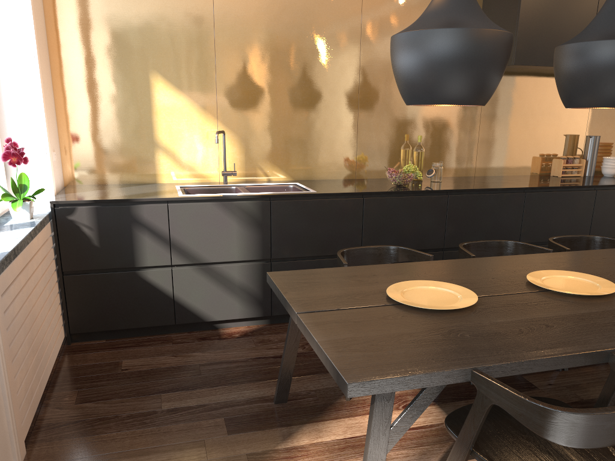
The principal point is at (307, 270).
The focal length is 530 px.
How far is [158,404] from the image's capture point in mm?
2607

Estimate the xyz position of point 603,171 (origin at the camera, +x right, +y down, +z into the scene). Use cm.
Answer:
(258, -86, 463)

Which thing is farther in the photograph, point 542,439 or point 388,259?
point 388,259

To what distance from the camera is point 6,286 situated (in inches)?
83.2

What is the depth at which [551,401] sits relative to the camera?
1879 millimetres

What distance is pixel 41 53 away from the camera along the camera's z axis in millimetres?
3181

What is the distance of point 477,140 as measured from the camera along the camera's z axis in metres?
4.41

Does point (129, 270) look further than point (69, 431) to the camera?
Yes

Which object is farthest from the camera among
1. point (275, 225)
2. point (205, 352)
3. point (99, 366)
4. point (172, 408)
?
point (275, 225)

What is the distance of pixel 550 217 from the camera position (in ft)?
13.0

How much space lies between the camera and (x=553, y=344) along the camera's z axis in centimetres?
169

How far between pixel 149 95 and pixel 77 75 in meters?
0.46

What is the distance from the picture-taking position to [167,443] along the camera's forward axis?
230 centimetres

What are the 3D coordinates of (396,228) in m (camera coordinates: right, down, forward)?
(0.61, -0.28, 3.65)

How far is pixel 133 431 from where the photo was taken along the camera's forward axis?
238cm

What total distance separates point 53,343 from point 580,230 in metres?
3.74

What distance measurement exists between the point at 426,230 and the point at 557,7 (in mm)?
1843

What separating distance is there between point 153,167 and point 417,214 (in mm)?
1884

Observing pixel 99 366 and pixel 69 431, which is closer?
pixel 69 431

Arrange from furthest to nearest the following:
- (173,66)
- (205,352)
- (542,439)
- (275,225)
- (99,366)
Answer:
(173,66)
(275,225)
(205,352)
(99,366)
(542,439)

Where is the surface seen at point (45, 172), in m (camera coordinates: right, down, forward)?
(-1.56, -0.58, 3.16)

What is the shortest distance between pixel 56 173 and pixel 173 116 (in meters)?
0.87

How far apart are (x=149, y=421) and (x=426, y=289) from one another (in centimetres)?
140
